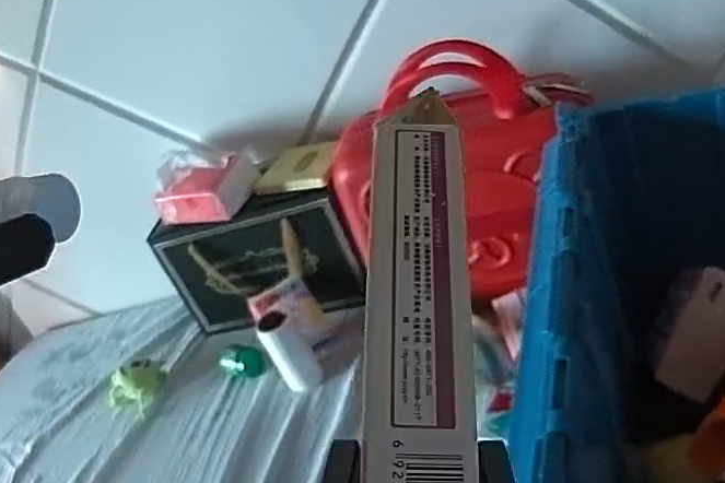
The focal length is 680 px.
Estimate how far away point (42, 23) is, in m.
0.80
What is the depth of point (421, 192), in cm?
12.8
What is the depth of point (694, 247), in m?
0.52
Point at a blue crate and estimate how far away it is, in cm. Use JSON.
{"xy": [558, 305], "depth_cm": 31.8}
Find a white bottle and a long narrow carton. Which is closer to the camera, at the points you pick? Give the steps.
White bottle: pixel (16, 201), depth ≈ 20.2 cm
Long narrow carton: pixel (416, 305), depth ≈ 11.7 cm
Comparison: 11.7 < 20.2
Closer to the camera: long narrow carton
